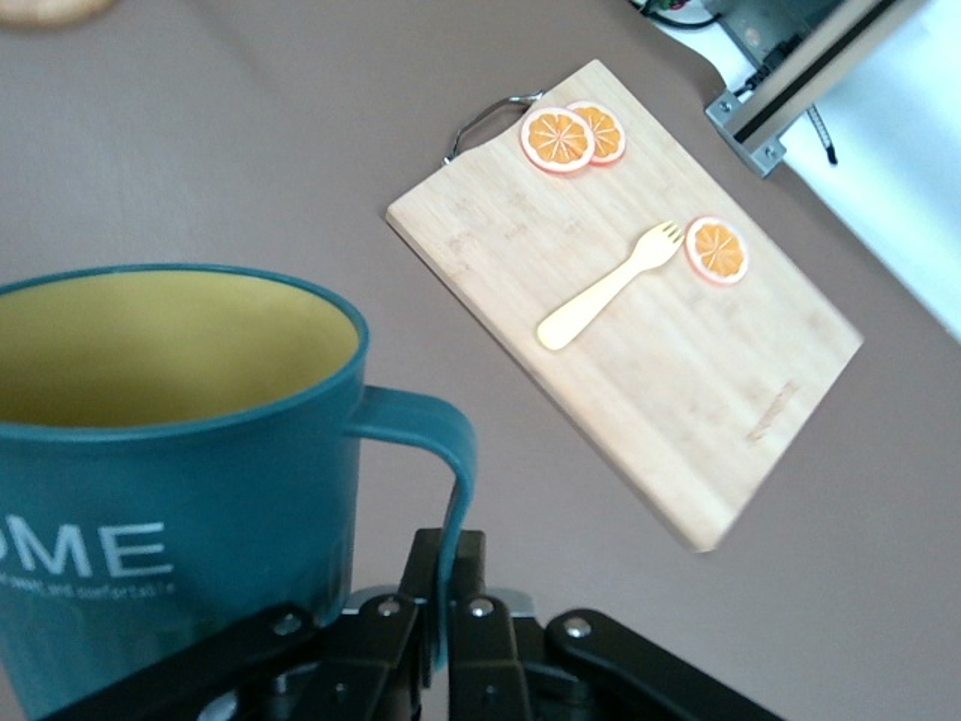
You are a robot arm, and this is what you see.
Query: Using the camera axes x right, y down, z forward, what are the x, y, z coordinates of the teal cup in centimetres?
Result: (-5.8, 3.1, 9.3)
